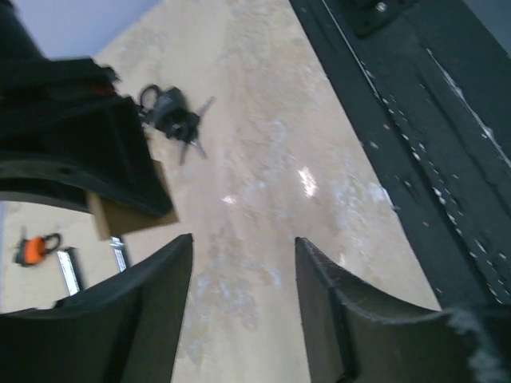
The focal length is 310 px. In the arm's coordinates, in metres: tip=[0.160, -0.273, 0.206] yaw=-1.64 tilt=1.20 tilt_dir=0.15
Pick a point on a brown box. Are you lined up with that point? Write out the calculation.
Brown box: pixel (120, 217)
Spot straight below the gripper: (346, 268)
Error right in the picture ≈ -0.084 m
Error up in the picture ≈ 0.021 m
Picture right, in the arm's axes = (cos(yaw), sin(yaw)) = (cos(-1.64), sin(-1.64)) = (-0.069, -0.998)
Picture up, in the arm's axes = (-sin(yaw), cos(yaw)) = (0.998, -0.069)
Move = error right · picture right + error up · picture up = -0.084 · (-0.069, -0.998) + 0.021 · (0.998, -0.069) = (0.027, 0.082) m
Target = tip + move = (0.160, -0.273) + (0.027, 0.082) = (0.187, -0.191) m
Distance to move = √(0.027² + 0.082²) = 0.086 m
Lined up (within 0.02 m)? 0.086 ≥ 0.02, so no
